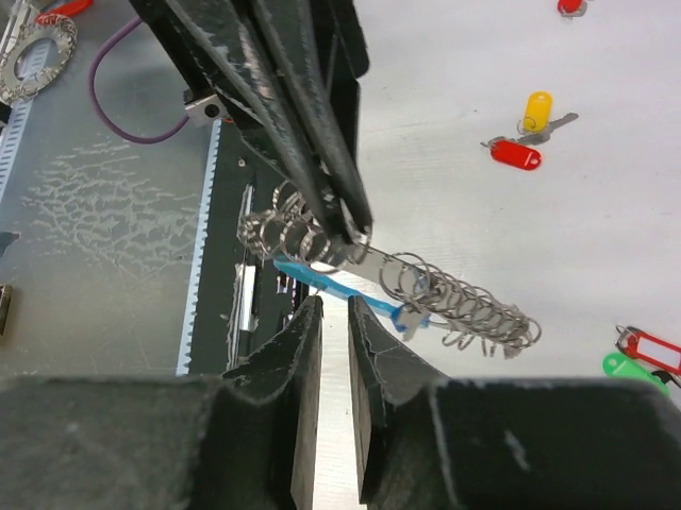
**the point at (371,19) vs the point at (326,308), which is further away**
point at (371,19)

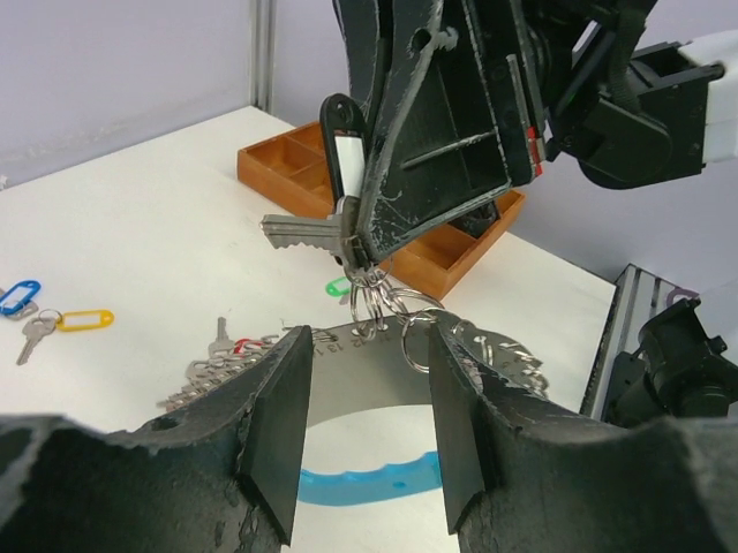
**the point at (285,171) vs the point at (518,91), which is further away**
point at (285,171)

